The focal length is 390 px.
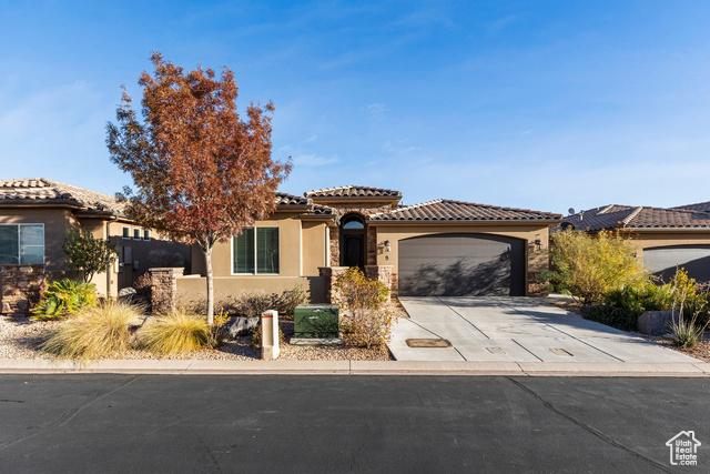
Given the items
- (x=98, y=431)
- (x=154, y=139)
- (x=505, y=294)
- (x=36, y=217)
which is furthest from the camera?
(x=505, y=294)

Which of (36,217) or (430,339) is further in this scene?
(36,217)

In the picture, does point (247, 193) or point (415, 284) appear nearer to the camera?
point (247, 193)

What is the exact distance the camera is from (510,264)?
16016 millimetres

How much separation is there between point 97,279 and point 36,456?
1200 centimetres

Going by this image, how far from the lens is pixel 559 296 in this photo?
15734 mm

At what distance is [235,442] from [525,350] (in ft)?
20.7

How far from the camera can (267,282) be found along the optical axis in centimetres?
1163

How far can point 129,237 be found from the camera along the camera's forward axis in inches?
656

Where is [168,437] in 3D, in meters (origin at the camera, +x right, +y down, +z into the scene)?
(-2.20, 2.36, 4.55)

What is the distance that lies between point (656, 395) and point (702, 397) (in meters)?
0.64

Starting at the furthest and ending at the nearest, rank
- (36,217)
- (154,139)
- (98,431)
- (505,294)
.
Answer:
(505,294)
(36,217)
(154,139)
(98,431)

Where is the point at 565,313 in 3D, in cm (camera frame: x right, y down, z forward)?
(669, 244, 1230)

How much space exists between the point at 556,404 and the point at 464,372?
1.72 meters

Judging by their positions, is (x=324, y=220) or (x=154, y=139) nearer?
(x=154, y=139)

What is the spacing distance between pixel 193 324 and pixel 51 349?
282 cm

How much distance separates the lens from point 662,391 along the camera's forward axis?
6.07m

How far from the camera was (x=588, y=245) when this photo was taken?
13.9m

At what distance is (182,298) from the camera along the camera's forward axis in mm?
11492

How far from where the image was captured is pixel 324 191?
67.4 feet

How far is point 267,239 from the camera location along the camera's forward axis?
13484 mm

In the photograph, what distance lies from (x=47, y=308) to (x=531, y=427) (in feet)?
40.0

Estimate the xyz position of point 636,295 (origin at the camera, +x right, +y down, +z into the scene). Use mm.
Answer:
(8067, 1687, 11086)
